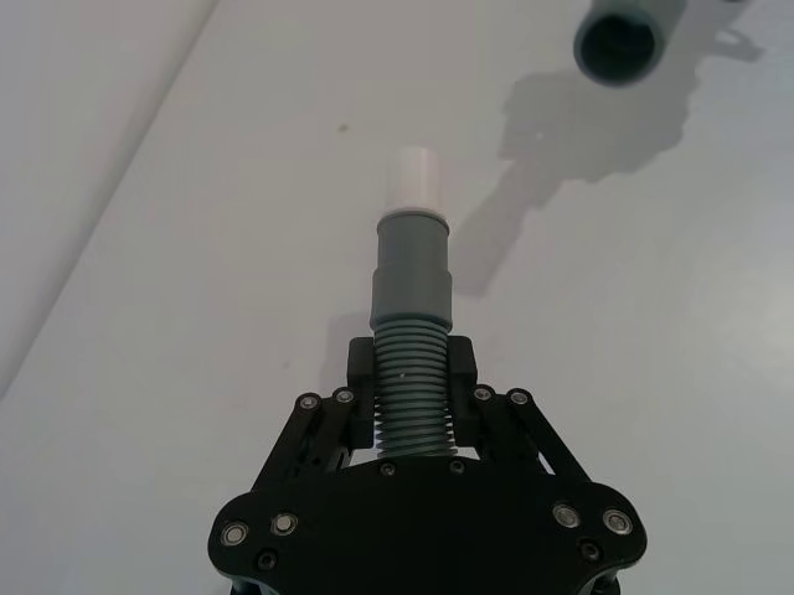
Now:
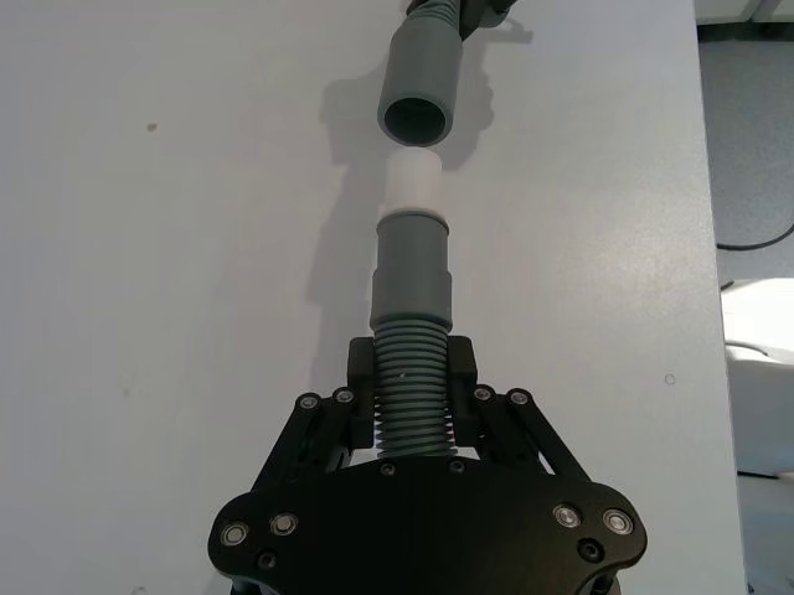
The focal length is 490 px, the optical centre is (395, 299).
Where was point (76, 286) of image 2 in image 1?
[261, 267]
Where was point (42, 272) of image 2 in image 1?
[237, 250]
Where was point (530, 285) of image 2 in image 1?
[708, 338]
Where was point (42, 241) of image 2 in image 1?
[241, 223]
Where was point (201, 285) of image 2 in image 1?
[366, 283]
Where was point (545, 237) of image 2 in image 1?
[735, 287]
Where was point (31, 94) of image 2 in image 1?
[250, 95]
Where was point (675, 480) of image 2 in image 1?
out of view
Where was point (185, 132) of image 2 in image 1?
[371, 137]
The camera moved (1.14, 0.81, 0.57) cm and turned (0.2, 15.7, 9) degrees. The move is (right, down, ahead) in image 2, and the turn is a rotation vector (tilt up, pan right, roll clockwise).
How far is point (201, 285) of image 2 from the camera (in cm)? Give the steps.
Match in image 1: (366, 283)
Lens distortion: small
With the camera's turn undone = (366, 283) rotated by (-0.2, -15.7, -9) degrees = (224, 300)
Shift in x = 224 − 201 = 23 px
Pixels from centre = 224 − 395 = -171 px
Depth = (focal length × move right − pixels from centre × move ahead) / shift = (490 × 1.14 − (-171) × 0.57) / 23 = (558.6 − (-97.47)) / 23 = 656.07 / 23 = 28.5 cm
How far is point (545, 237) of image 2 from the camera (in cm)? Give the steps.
Match in image 1: (735, 287)
Lens distortion: small
With the camera's turn undone = (735, 287) rotated by (-0.2, -15.7, -9) degrees = (560, 254)
Shift in y = 254 − 237 = 17 px
Pixels from centre = 254 − 299 = -45 px
Depth = (focal length × move down − pixels from centre × move ahead) / shift = (490 × 0.81 − (-45) × 0.57) / 17 = (396.9 − (-25.65)) / 17 = 422.55 / 17 = 24.9 cm
